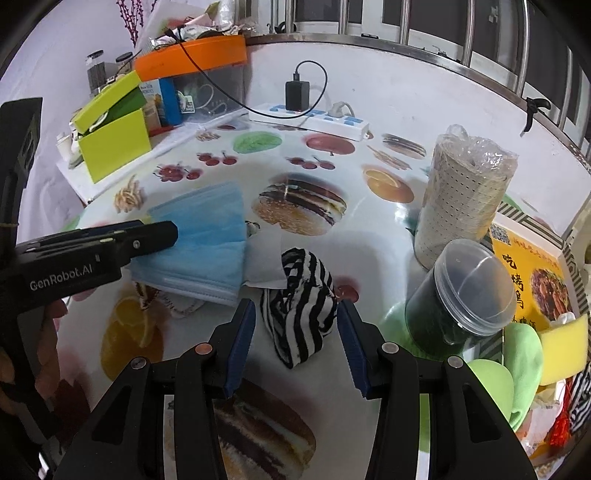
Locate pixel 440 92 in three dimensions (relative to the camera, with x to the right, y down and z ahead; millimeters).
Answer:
(306, -324, 317)

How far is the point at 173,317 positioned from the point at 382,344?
0.474 feet

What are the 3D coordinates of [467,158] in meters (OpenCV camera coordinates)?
(0.117, -0.060, 0.112)

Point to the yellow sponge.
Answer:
[566, 346]

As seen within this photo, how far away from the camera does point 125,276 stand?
6.67 inches

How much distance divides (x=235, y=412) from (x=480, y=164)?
223mm

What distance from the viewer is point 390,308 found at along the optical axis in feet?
0.525

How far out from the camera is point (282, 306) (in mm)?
135

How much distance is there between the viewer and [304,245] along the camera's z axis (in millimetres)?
200

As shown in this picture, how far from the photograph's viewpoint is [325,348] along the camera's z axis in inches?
5.53

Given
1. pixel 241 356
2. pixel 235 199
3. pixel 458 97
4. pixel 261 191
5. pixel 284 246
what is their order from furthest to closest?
pixel 458 97
pixel 261 191
pixel 284 246
pixel 235 199
pixel 241 356

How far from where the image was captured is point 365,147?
1.180 feet

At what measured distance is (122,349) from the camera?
12.5 centimetres

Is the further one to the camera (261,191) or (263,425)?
(261,191)

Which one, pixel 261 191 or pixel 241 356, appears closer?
pixel 241 356

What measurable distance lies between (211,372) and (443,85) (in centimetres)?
56.0

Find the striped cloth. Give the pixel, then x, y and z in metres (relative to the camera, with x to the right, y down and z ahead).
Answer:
(299, 314), at (0.003, 0.038, 0.126)

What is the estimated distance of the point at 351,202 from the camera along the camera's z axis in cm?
24.4

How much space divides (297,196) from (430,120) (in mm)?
386
